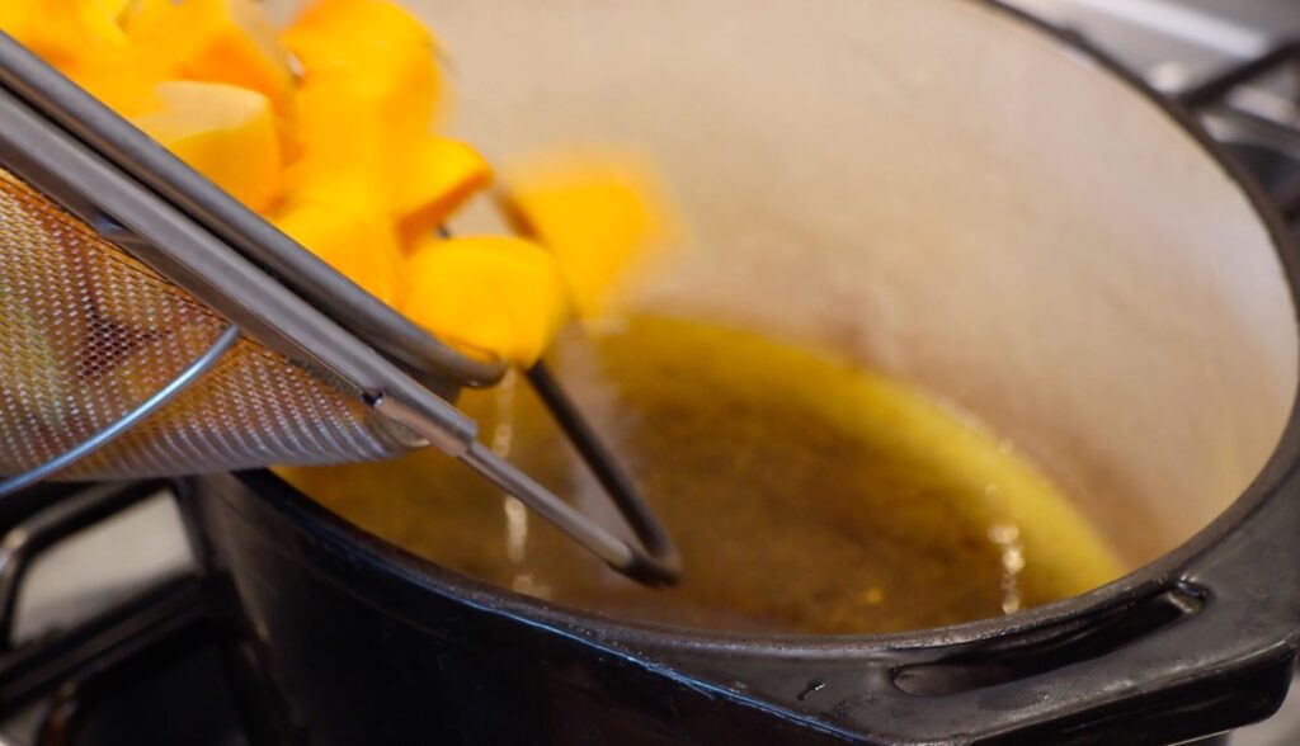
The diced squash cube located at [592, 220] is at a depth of 0.340 m.
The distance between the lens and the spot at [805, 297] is 0.363 m.
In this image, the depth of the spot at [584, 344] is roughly 0.354 m.
